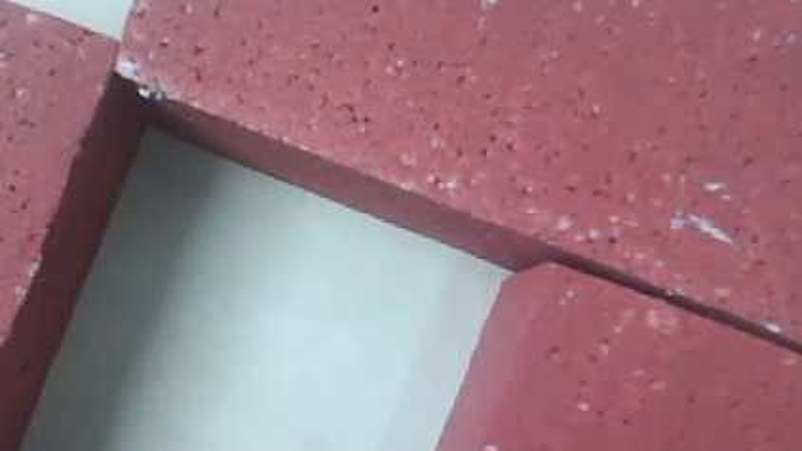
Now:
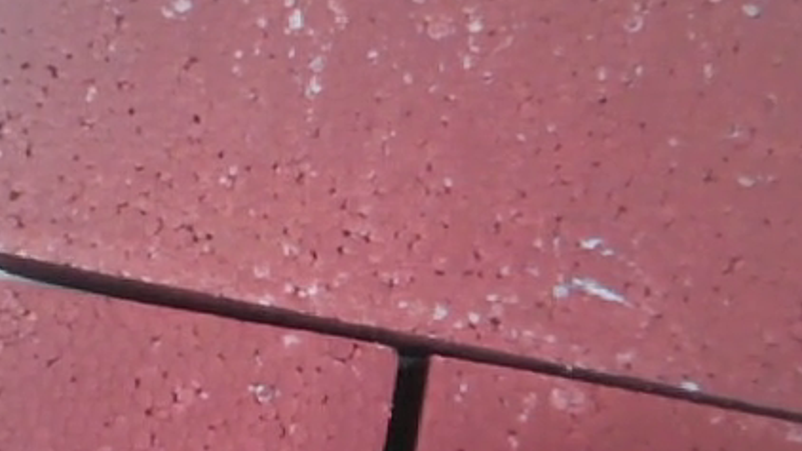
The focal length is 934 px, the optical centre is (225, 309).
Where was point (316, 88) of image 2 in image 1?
[491, 0]
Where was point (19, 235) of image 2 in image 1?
[196, 87]
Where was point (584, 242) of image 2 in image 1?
[707, 184]
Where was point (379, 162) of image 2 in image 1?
[535, 79]
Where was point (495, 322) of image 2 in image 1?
[611, 241]
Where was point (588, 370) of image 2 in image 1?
[685, 297]
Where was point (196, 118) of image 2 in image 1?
[375, 9]
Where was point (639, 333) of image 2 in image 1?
[739, 274]
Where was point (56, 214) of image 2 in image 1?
[232, 74]
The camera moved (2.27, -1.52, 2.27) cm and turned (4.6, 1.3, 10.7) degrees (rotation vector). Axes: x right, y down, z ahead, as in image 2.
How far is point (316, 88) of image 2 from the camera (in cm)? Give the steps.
Same point in image 1: (491, 0)
Lens distortion: small
Without the rotation = (491, 0) rotated by (-4.6, -1.3, -10.7) degrees = (409, 42)
Disparity in x = 409 - 316 = 93 px
Pixels from centre = 409 - 225 = 184 px
Depth = (focal length · move right - pixels from centre · move ahead) / disparity = (934 · 2.27 - 184 · 2.27) / 93 = (2120.18 - 417.68) / 93 = 1702.5 / 93 = 18.3 cm
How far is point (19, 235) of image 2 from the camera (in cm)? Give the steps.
Same point in image 1: (196, 87)
Lens distortion: small
Without the rotation = (196, 87) rotated by (-4.6, -1.3, -10.7) degrees = (142, 175)
Disparity in x = 142 - 19 = 123 px
Pixels from centre = 142 - 225 = -83 px
Depth = (focal length · move right - pixels from centre · move ahead) / disparity = (934 · 2.27 - (-83) · 2.27) / 123 = (2120.18 - (-188.41)) / 123 = 2308.59 / 123 = 18.8 cm
